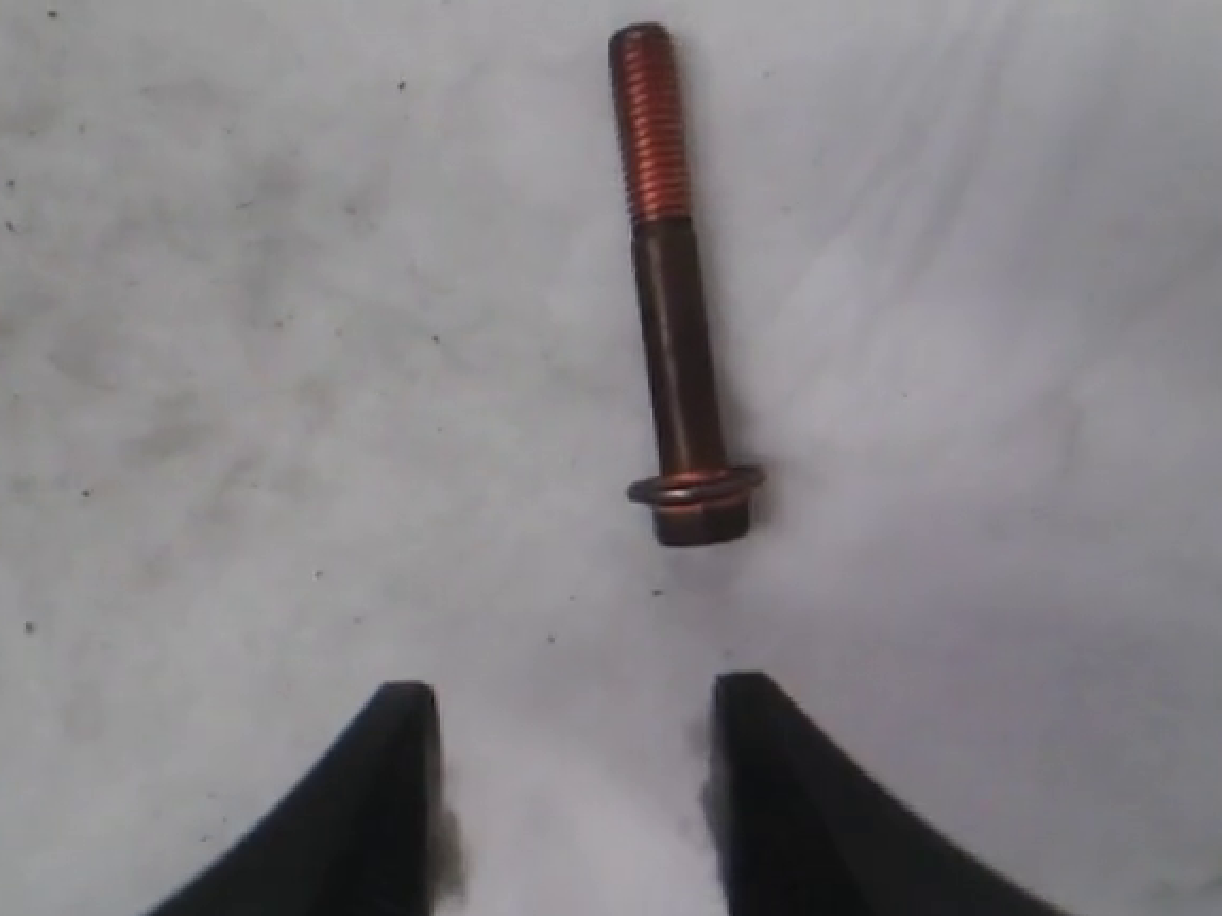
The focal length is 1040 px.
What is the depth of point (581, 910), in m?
0.183
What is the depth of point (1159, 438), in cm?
15.4
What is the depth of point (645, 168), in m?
0.152
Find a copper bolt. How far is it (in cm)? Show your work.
Position in the image: (679, 300)
Opposite edges: (675, 46), (697, 545)
Apparent size = sqrt((697 - 675)**2 + (545 - 46)**2) = 499 px
True size ~ 7.4 cm
Distance = focal length * true size / apparent size = 1040 * 7.4 / 499 = 15.4 cm
